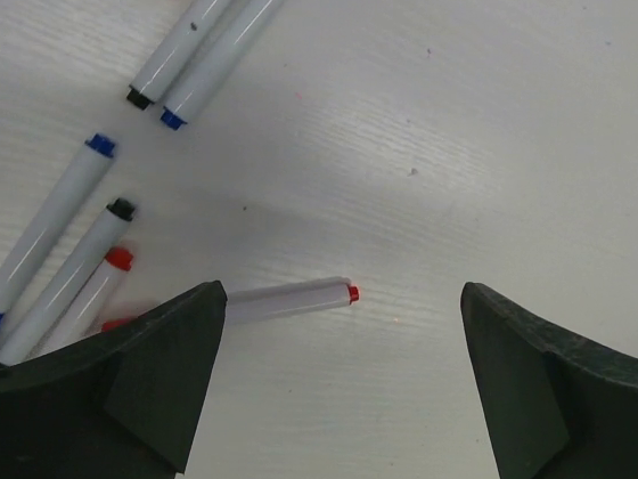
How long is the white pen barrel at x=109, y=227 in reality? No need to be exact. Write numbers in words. Seventy-two millimetres.
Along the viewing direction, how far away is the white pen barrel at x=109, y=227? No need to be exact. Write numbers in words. One hundred fifty-nine millimetres.
